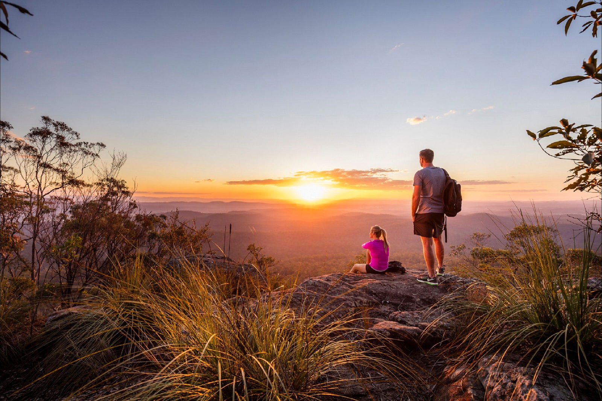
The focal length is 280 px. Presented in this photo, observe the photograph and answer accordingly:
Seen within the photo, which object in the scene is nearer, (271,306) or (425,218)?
(271,306)

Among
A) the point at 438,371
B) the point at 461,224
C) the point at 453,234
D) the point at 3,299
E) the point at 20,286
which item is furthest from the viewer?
the point at 461,224

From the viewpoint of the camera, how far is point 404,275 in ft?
19.5

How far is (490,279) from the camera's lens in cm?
294

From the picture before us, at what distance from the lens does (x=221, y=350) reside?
2.07 m

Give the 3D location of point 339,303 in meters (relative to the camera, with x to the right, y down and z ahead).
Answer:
(0.54, 1.43, 3.96)

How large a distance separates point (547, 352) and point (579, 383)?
204 mm

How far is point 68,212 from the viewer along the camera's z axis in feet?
30.0

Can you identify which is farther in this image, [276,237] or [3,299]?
[276,237]

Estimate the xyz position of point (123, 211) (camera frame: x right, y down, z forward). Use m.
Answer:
(-6.38, 0.38, 10.24)

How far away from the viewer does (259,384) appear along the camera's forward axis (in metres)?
1.89

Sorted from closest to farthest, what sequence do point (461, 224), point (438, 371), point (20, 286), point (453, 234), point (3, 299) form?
point (438, 371) < point (3, 299) < point (20, 286) < point (453, 234) < point (461, 224)

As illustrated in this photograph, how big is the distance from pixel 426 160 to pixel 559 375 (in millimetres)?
3868

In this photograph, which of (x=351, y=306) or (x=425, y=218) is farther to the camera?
(x=425, y=218)

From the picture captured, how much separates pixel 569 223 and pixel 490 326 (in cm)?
111

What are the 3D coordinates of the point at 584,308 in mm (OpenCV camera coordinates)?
(1991, 762, 2002)

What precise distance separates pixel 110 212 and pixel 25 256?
3.81 meters

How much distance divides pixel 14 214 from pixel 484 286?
40.3 ft

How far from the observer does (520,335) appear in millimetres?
2086

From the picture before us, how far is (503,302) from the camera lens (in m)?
2.42

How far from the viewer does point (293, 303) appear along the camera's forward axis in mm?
3869

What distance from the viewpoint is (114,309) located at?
3105 mm

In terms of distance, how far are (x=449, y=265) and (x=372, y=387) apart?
113 inches
